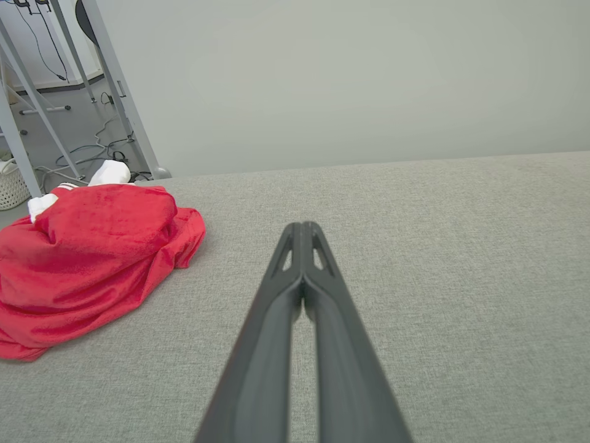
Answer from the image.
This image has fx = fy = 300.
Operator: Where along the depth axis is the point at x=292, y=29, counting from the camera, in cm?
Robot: 52.7
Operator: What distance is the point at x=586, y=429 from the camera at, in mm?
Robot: 179
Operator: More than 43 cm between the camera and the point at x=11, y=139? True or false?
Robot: True.
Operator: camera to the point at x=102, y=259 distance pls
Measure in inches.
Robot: 9.5
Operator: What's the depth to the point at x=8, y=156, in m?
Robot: 1.145
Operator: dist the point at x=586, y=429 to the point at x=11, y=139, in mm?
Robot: 1321
